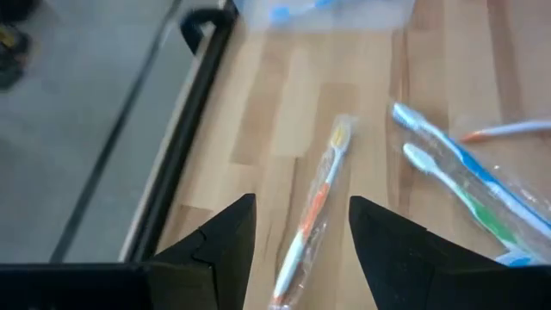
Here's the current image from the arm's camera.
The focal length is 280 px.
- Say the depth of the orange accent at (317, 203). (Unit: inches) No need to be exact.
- Roughly 11 inches from the viewpoint.
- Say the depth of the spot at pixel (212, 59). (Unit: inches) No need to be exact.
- Roughly 14 inches from the viewpoint.
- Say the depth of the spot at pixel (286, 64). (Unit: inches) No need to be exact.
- Roughly 14 inches from the viewpoint.
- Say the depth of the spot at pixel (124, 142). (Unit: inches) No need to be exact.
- Roughly 61 inches from the viewpoint.
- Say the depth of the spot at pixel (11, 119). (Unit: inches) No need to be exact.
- Roughly 74 inches from the viewpoint.
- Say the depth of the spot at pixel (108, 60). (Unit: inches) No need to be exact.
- Roughly 75 inches from the viewpoint.
